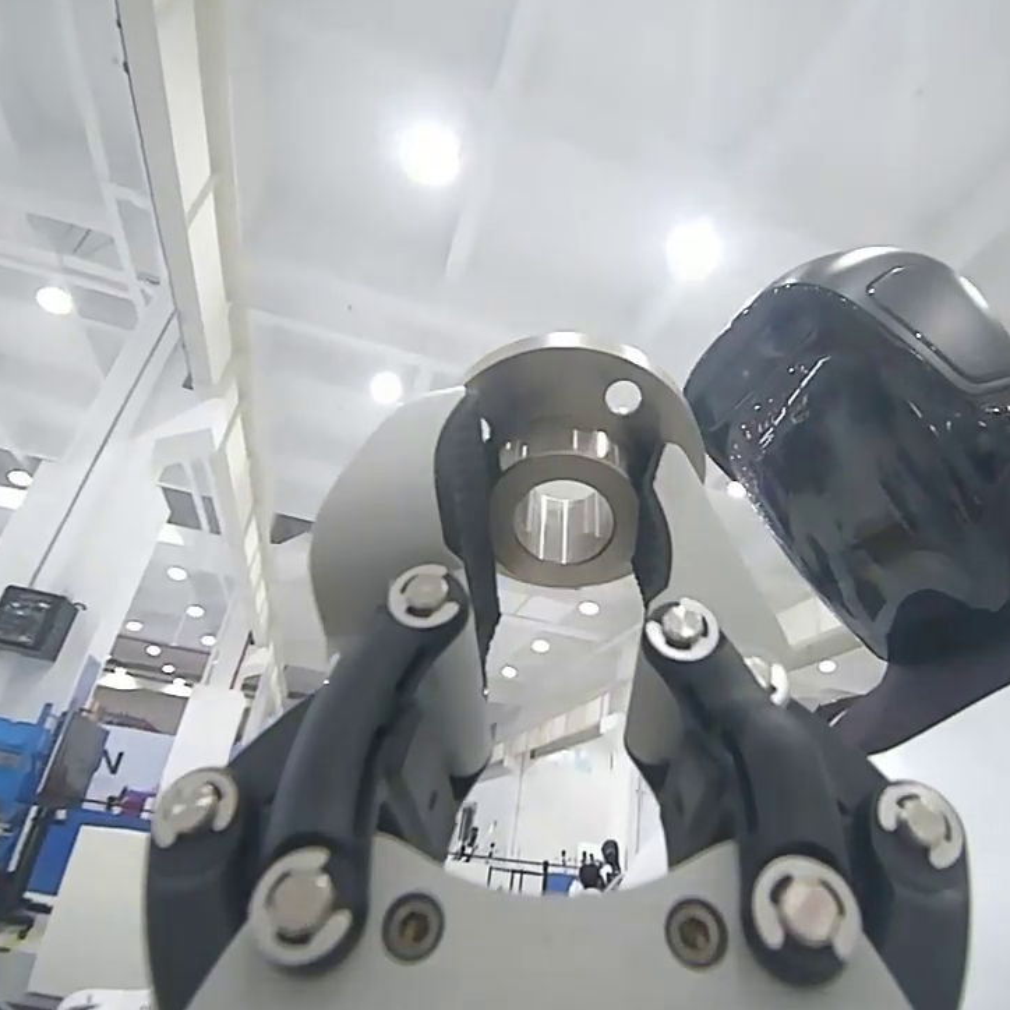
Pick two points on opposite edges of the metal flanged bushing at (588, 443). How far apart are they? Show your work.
Real size ≈ 5.1 cm
Edges: (571, 333), (611, 581)
Size in pixels = √((611 − 571)² + (581 − 333)²) = 251 px
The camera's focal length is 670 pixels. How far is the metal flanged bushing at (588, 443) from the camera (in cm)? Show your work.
Depth = focal length × real size ÷ size in pixels = 670 × 5.1 ÷ 251 = 13.6 cm
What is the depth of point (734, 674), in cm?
8.5
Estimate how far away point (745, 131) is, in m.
4.429
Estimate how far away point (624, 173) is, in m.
4.734
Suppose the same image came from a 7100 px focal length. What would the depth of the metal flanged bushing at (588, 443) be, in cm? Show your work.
Depth = focal length × real size ÷ size in pixels = 7100 × 5.1 ÷ 251 = 144.3 cm
